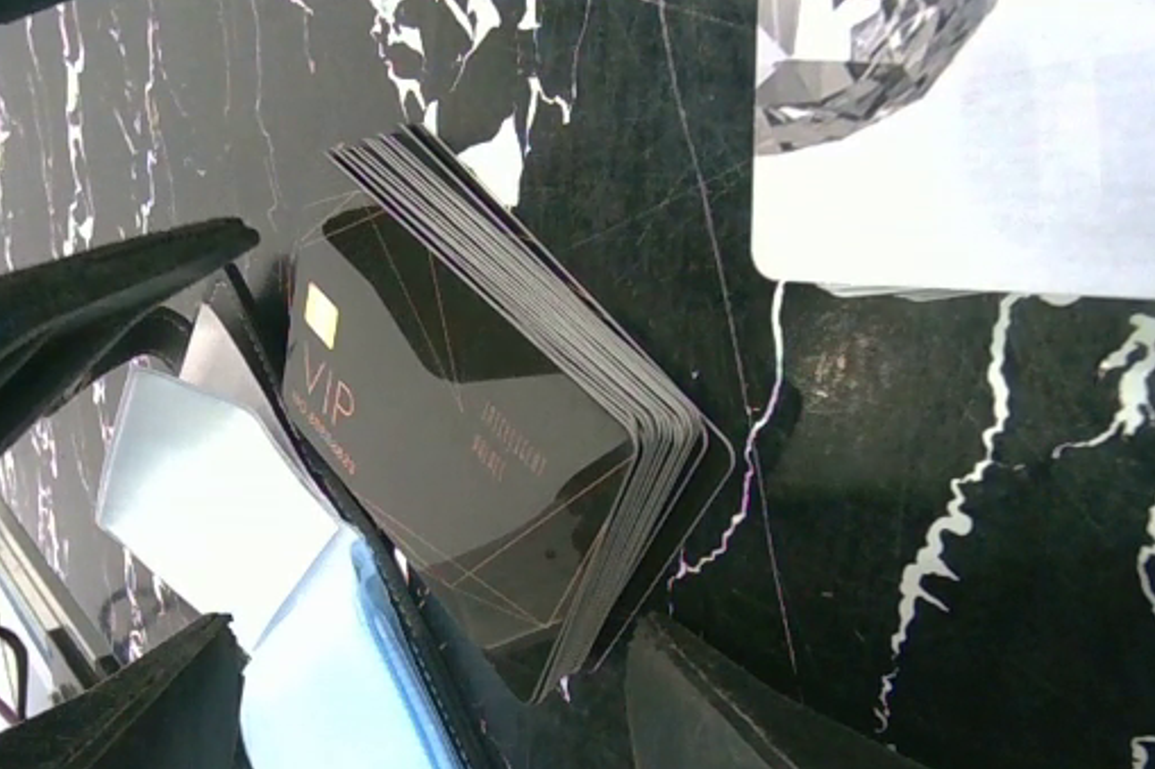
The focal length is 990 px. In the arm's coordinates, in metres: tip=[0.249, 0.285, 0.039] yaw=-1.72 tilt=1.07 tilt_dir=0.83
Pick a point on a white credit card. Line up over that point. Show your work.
White credit card: pixel (1147, 146)
Where the gripper would land: (492, 613)
Error right in the image: about 0.078 m
Error up in the image: about 0.070 m
Image right, in the arm's axes = (cos(yaw), sin(yaw)) = (cos(-1.72), sin(-1.72)) = (-0.149, -0.989)
Image up, in the arm's axes = (-sin(yaw), cos(yaw)) = (0.989, -0.149)
Move = error right * image right + error up * image up = 0.078 * (-0.149, -0.989) + 0.070 * (0.989, -0.149) = (0.058, -0.088) m
Target = tip + move = (0.249, 0.285) + (0.058, -0.088) = (0.307, 0.197) m
Distance to move = sqrt(0.058^2 + (-0.088)^2) = 0.105 m
Lined up to begin with (within 0.02 m)? 0.105 >= 0.02, so no
